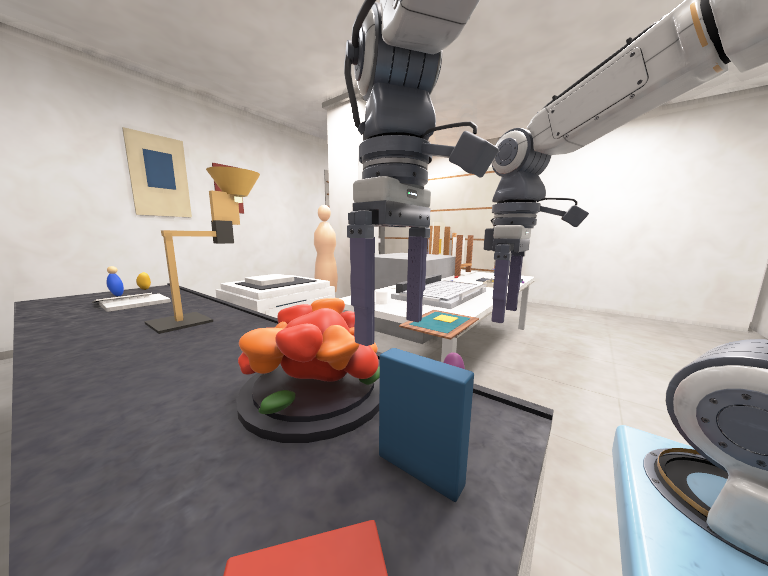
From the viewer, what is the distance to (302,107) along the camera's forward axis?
4.17 metres

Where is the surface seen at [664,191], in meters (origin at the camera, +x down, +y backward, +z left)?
(-1.448, -4.098, -4.210)

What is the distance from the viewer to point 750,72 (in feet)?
10.42

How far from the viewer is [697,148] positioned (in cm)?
384.4

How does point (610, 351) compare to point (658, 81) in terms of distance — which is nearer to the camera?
point (658, 81)

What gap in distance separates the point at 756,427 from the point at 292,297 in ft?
7.03

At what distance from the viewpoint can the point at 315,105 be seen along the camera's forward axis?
4.10 metres

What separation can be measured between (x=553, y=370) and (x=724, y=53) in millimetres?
2953

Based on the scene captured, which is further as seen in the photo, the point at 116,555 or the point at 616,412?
the point at 616,412

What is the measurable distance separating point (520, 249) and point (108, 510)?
82.2cm

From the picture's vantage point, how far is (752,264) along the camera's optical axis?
370.2 cm

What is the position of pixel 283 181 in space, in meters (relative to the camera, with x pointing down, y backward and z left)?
(-1.938, -4.966, 1.828)

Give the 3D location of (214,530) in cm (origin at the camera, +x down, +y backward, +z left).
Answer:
(39.7, -44.7, 27.7)

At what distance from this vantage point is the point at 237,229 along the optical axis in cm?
443.0

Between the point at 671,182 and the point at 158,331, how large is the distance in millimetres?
6252

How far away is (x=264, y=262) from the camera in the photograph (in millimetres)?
4866

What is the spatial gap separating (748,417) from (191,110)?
5.26 metres

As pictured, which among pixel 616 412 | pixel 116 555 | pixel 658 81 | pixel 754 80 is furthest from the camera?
pixel 754 80

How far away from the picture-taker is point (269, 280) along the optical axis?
2.17 meters

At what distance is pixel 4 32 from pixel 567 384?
20.018 feet

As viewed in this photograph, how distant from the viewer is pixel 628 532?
240 mm

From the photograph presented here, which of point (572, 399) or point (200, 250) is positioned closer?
point (572, 399)

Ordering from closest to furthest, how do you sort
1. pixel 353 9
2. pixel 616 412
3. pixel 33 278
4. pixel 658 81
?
pixel 658 81, pixel 616 412, pixel 353 9, pixel 33 278
